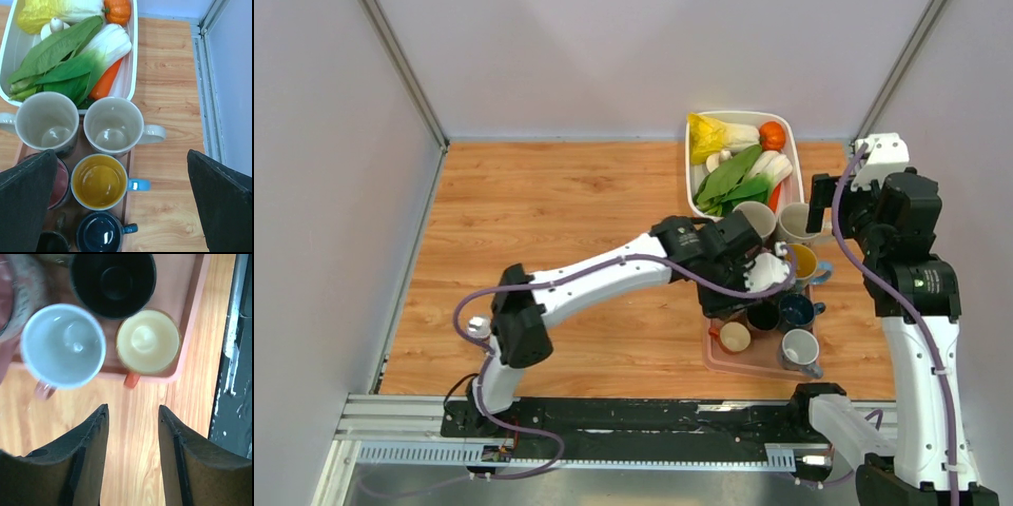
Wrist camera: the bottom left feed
Do you know how wide the white mug @ <63, 344> is in mm? Roughly is fine. Format: JSON
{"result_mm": 67}

Measure the straight-line distance from the pink tray @ <192, 311> to the black mug @ <113, 283>. Give it in mm. Roughly is fine. Format: JSON
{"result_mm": 92}

